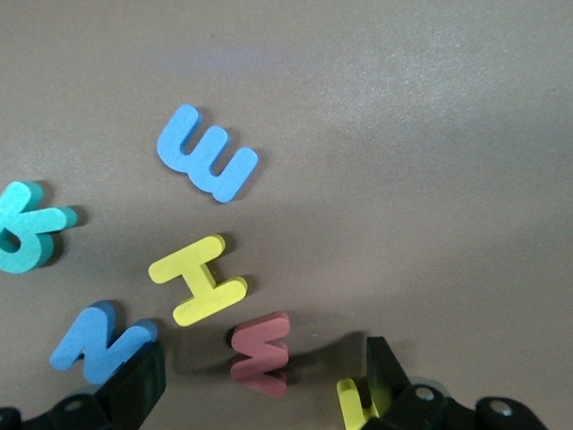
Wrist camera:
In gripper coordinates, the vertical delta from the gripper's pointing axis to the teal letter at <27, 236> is 2.2 in up.
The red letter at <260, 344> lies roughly 0.8 in from the fingertips.
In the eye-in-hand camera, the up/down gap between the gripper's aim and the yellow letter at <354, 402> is 0.7 in down.
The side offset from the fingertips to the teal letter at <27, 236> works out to 3.6 in left.
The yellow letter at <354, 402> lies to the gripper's right.
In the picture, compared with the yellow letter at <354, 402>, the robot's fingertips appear higher.
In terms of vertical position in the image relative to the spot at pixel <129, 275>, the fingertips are further down.
